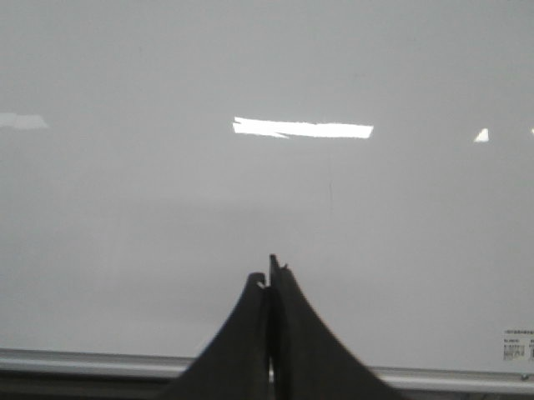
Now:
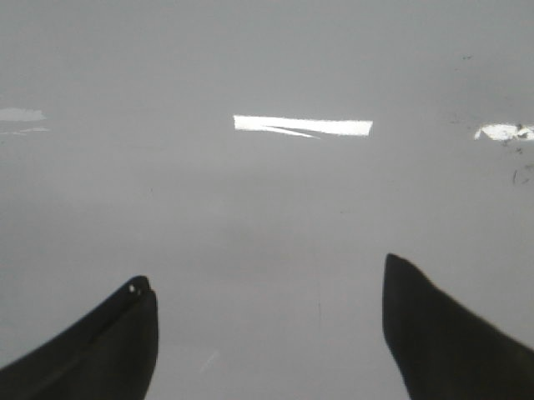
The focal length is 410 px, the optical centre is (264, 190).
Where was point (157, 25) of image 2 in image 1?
out of view
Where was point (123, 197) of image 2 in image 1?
[109, 60]
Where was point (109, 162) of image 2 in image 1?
[93, 20]
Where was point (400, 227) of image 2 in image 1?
[423, 93]
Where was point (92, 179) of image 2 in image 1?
[73, 40]
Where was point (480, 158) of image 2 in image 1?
[511, 13]
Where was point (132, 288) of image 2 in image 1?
on the gripper
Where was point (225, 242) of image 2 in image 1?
[224, 113]
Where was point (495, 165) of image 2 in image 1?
[527, 20]
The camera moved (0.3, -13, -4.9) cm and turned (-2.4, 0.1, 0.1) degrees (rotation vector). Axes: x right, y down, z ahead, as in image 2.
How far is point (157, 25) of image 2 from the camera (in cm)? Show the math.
In image 1: out of view, so can't triangulate
Depth ≈ 37.6 cm
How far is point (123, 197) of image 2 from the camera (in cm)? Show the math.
In image 1: (109, 60)
Lens distortion: small
With the camera's turn undone = (109, 60) rotated by (2.4, -0.1, -0.1) degrees = (106, 41)
Disparity in y = 41 − 197 = -156 px
Pixels from centre = 41 − 190 = -149 px
Depth = (focal length × move down − pixels from centre × move ahead) ÷ disparity = (410 × (-13) − (-149) × (-4.9)) ÷ (-156) = (-5330 − 730.1) ÷ (-156) = -6060.1 ÷ (-156) = 38.8 cm
